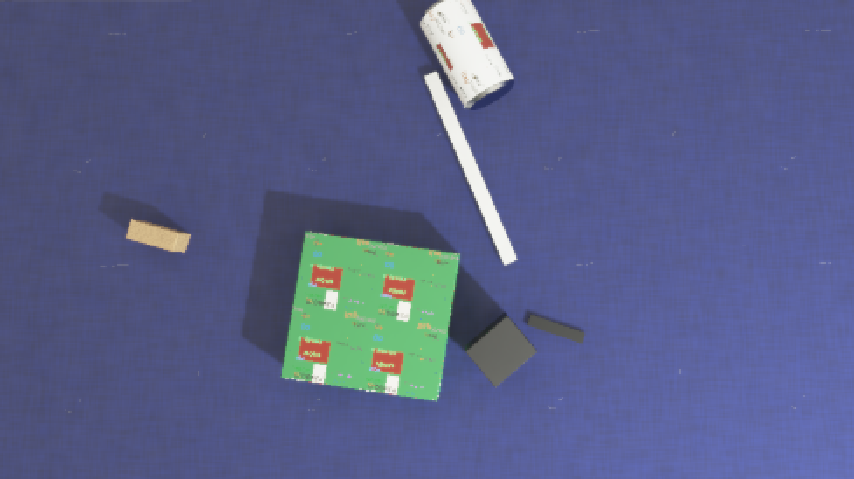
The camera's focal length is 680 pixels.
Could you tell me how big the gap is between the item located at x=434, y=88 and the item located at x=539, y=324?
6.6 cm
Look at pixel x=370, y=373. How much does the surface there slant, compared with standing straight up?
90 deg
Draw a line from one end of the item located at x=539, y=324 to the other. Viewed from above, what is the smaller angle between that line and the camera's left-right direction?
19 deg
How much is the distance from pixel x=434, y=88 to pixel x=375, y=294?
25.8 cm
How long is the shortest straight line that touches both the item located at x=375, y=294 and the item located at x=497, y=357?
2.3 cm
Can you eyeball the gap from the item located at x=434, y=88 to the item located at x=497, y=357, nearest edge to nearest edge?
5.6 cm
